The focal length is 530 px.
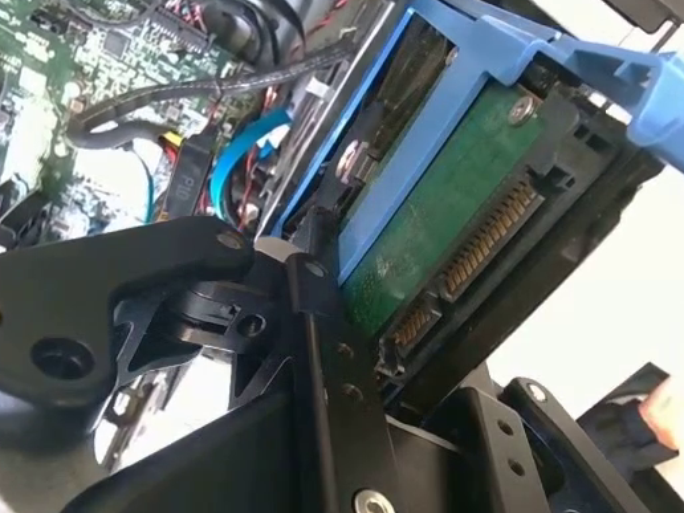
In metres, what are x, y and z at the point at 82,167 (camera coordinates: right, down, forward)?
(-0.166, -0.057, 0.337)

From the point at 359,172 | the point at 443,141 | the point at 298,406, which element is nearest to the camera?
the point at 298,406

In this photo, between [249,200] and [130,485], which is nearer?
[130,485]

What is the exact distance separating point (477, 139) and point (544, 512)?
0.069 metres

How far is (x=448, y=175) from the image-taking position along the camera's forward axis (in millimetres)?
112

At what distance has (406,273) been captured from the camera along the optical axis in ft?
0.366

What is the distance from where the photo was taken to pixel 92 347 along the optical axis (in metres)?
0.069

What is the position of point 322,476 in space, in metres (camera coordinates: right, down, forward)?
(-0.002, 0.028, 0.066)

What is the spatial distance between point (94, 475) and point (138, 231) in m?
0.046

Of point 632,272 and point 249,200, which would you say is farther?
point 632,272

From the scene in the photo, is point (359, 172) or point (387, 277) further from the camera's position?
point (359, 172)

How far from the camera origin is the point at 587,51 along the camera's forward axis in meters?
0.090

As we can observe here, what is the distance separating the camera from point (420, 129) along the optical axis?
125 millimetres

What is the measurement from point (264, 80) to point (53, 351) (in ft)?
0.487

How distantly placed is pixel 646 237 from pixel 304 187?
301mm

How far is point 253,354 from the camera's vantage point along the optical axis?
0.109 metres

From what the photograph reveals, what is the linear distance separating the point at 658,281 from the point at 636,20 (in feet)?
1.003

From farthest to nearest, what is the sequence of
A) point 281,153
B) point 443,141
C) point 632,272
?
point 632,272
point 281,153
point 443,141

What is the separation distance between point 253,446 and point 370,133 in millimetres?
115

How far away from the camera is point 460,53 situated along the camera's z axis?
0.123 metres

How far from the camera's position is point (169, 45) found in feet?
0.985

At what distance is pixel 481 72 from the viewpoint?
110mm

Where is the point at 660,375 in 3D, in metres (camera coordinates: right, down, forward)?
(0.379, 0.142, 0.615)
